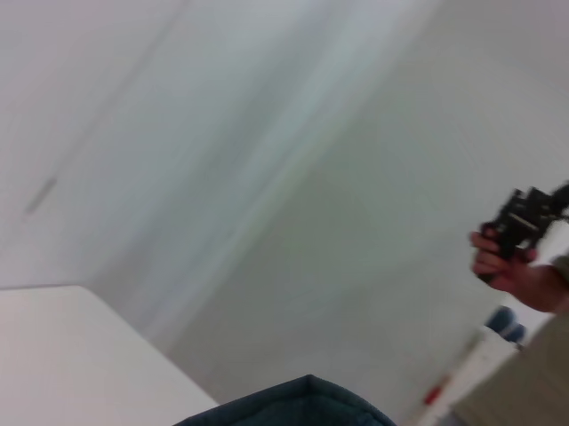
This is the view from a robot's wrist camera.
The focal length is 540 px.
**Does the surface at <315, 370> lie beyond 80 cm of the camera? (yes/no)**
Yes

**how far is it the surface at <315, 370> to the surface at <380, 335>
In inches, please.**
About 8.5 in

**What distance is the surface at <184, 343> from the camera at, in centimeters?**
About 158.0 cm

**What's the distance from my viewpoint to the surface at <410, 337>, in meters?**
About 1.588 m

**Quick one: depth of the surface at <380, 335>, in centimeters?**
About 158.5 cm

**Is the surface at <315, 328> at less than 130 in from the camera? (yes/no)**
Yes

